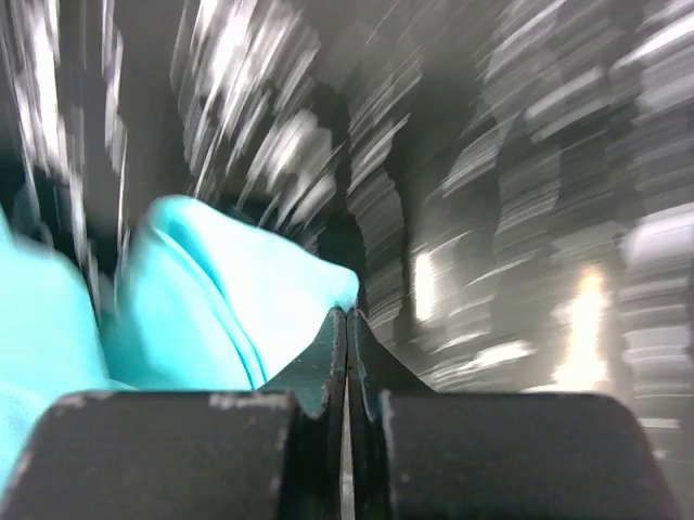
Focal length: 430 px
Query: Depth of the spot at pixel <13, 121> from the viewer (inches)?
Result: 8.4 inches.
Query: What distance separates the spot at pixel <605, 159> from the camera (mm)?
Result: 199 millimetres.
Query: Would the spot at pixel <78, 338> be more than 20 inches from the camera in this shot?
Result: No.
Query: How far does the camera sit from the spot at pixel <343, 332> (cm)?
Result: 11.9 centimetres.
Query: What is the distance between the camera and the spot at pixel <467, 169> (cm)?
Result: 20.3 centimetres.
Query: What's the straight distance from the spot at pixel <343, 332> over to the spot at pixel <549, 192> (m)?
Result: 0.139 metres.
